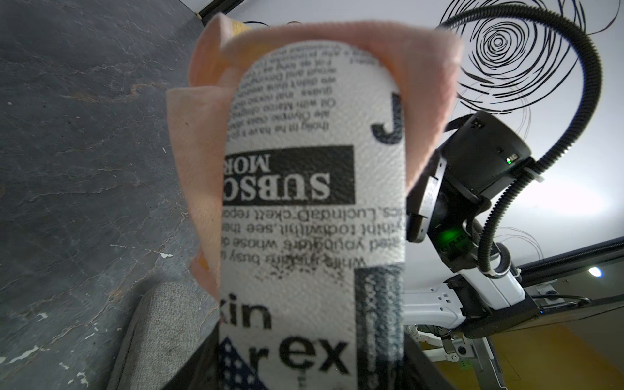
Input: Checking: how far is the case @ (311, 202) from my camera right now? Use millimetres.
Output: Around 63 mm.
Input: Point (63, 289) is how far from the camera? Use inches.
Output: Around 6.9 in.
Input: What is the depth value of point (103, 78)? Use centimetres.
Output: Around 28.1 cm.
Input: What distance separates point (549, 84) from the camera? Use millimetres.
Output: Around 542 mm.
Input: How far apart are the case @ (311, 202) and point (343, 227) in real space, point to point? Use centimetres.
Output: Around 1.1 cm.
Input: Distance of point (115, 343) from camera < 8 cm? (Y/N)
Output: N.
